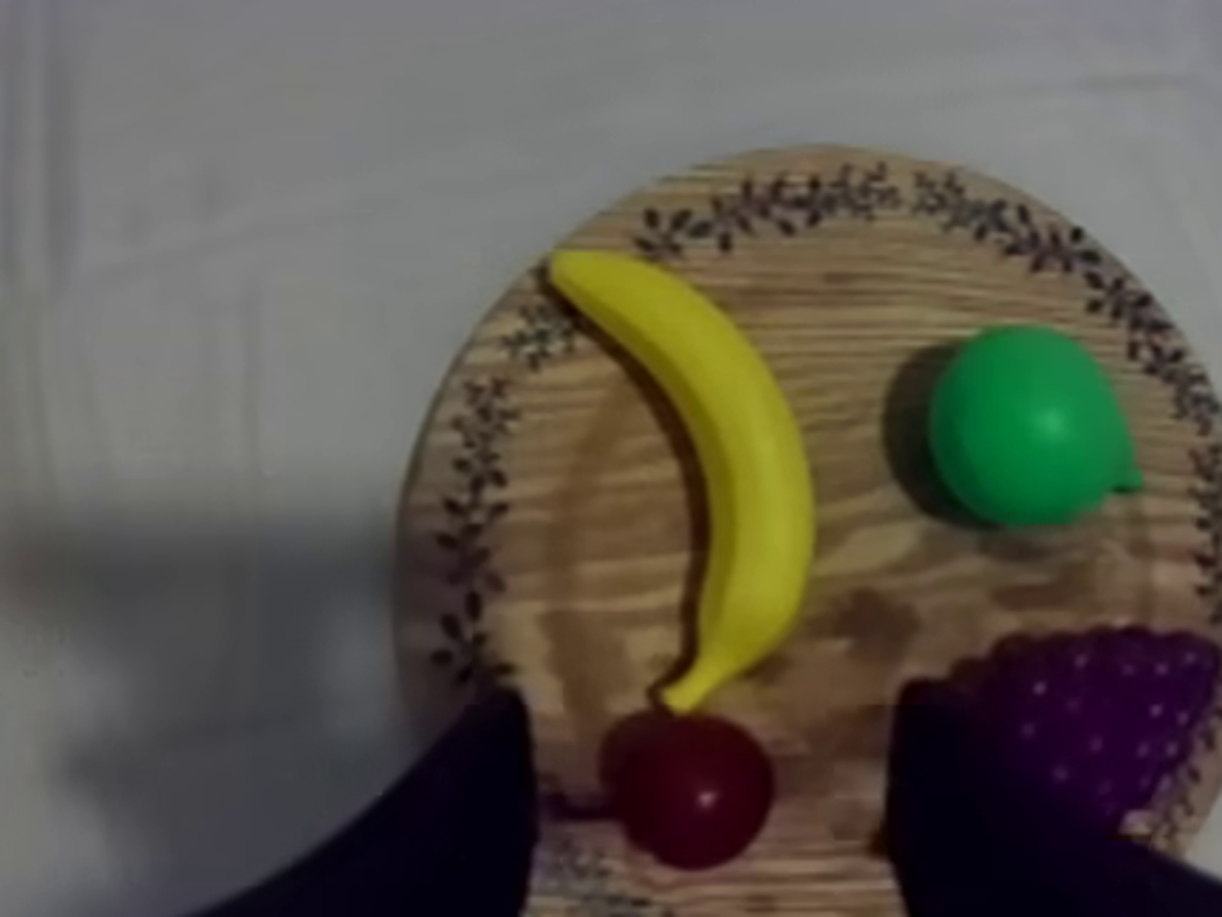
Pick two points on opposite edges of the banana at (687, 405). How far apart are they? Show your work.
True span: about 13.7 cm
Edge pixels: (650, 263), (756, 660)
Span in pixels = sqrt((756 - 650)^2 + (660 - 263)^2) = 411 px
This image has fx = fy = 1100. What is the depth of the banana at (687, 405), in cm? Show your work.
Distance = focal length * true span / span in pixels = 1100 * 13.7 / 411 = 36.7 cm
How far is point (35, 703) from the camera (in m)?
0.342
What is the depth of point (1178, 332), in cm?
41.0
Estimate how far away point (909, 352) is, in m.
0.405
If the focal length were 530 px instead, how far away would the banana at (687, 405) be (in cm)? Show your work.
Distance = focal length * true span / span in pixels = 530 * 13.7 / 411 = 17.7 cm
